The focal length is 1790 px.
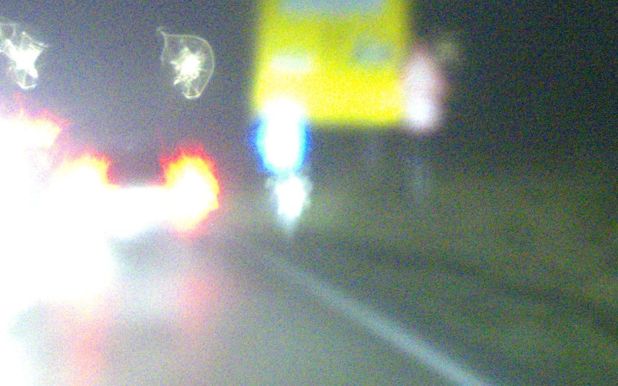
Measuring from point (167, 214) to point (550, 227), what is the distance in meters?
7.34

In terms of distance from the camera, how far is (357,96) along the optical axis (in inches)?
1611

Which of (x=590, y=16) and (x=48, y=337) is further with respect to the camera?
(x=590, y=16)

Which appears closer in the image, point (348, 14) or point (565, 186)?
point (565, 186)

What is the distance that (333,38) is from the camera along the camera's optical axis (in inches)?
1606

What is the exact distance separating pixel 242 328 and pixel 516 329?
26.0 metres

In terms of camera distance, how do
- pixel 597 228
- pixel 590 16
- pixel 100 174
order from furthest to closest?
pixel 590 16, pixel 597 228, pixel 100 174

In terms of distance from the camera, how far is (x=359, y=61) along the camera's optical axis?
40.9 meters

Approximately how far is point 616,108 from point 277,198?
14199 mm

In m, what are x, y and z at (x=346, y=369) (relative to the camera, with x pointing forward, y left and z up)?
(40.97, -0.86, -3.99)

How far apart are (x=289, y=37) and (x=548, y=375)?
2893 centimetres

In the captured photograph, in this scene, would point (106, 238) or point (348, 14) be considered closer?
point (106, 238)

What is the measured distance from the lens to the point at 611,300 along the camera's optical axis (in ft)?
62.1

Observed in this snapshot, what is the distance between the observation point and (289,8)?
40629 mm

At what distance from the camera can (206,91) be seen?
134ft

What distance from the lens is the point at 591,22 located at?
3284 centimetres

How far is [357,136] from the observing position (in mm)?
40946

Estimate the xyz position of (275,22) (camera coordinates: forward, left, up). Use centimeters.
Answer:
(4062, 75, 386)

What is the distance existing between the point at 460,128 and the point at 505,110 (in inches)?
33.4

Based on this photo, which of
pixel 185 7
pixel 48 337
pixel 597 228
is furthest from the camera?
pixel 185 7

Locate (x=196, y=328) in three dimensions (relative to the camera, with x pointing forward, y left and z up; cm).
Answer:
(4074, 255, -307)

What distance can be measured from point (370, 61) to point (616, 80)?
33.5 feet

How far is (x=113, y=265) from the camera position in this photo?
21140mm
